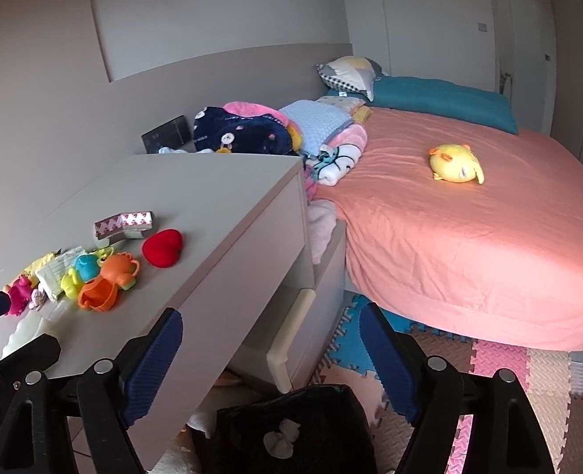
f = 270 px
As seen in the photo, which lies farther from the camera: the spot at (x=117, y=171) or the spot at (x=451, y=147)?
The spot at (x=451, y=147).

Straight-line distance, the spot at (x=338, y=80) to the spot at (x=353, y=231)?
Around 1283 mm.

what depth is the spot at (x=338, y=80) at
Around 1586 mm.

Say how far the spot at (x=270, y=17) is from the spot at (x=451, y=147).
Around 1041 mm.

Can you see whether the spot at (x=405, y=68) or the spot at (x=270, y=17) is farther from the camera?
The spot at (x=405, y=68).

